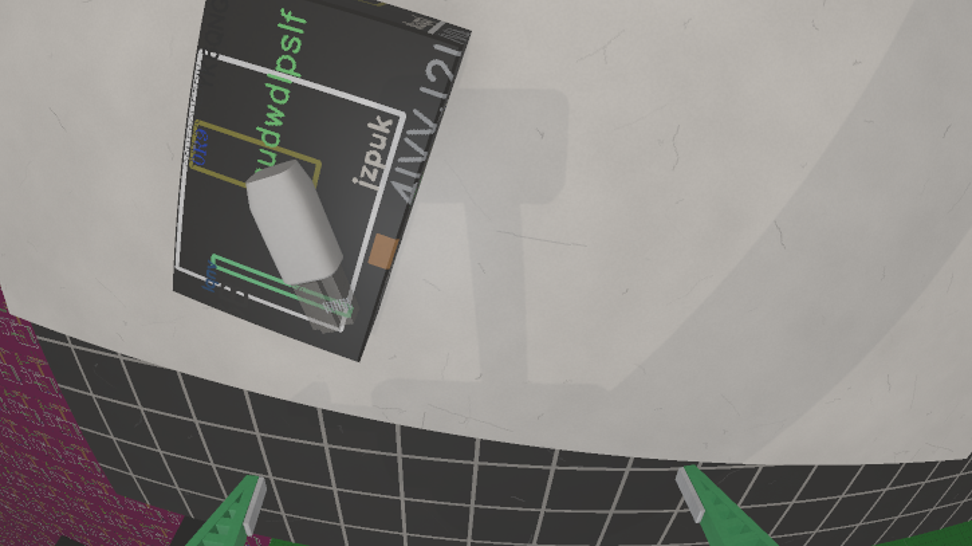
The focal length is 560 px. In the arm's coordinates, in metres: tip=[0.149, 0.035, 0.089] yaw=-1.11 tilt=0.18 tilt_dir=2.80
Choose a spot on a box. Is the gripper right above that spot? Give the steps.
Box: pixel (317, 112)
Spot straight below the gripper: (489, 345)
Offset right in the image ≈ -0.040 m
Offset up in the image ≈ 0.083 m
Image right, in the arm's axes = (cos(yaw), sin(yaw)) = (cos(-1.11), sin(-1.11)) = (0.445, -0.896)
Image up, in the arm's axes = (-sin(yaw), cos(yaw)) = (0.896, 0.445)
Move = offset right * image right + offset up * image up = -0.040 * (0.445, -0.896) + 0.083 * (0.896, 0.445) = (0.057, 0.073) m
Goal = tip + move = (0.149, 0.035) + (0.057, 0.073) = (0.206, 0.108) m
Length of the move = sqrt(0.057^2 + 0.073^2) = 0.093 m
Lined up (within 0.02 m)? 0.093 >= 0.02, so no
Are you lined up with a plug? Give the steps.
Plug: pixel (302, 243)
Spot straight below the gripper: (489, 345)
Offset right in the image ≈ -0.043 m
Offset up in the image ≈ 0.056 m
Image right, in the arm's axes = (cos(yaw), sin(yaw)) = (cos(-1.11), sin(-1.11)) = (0.445, -0.896)
Image up, in the arm's axes = (-sin(yaw), cos(yaw)) = (0.896, 0.445)
Move = offset right * image right + offset up * image up = -0.043 * (0.445, -0.896) + 0.056 * (0.896, 0.445) = (0.031, 0.063) m
Goal = tip + move = (0.149, 0.035) + (0.031, 0.063) = (0.180, 0.098) m
Length of the move = sqrt(0.031^2 + 0.063^2) = 0.070 m
Lined up (within 0.02 m)? 0.070 >= 0.02, so no
